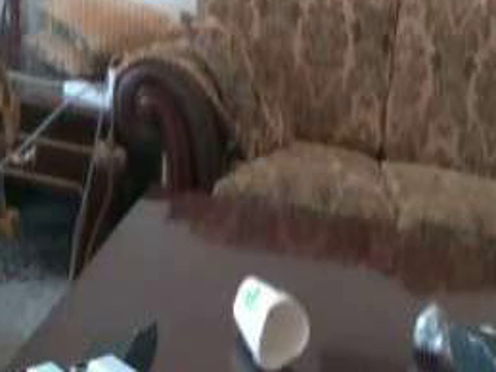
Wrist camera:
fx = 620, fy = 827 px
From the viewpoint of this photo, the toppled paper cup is 82 cm away.
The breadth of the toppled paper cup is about 8 cm.
